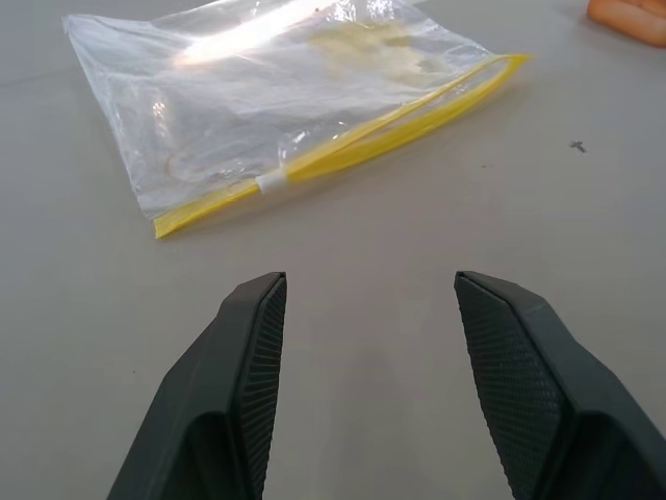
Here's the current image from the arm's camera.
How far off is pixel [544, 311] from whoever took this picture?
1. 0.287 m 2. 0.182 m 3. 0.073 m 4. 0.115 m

3.

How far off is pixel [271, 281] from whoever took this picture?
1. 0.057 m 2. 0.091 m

2.

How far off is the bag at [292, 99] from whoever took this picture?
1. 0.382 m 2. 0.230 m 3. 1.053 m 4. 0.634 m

2.

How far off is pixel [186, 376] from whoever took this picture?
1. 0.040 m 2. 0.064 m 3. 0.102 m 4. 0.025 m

2.

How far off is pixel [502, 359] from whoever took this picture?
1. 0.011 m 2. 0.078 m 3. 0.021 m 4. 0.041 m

2.

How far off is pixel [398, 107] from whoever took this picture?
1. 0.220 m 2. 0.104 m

1.

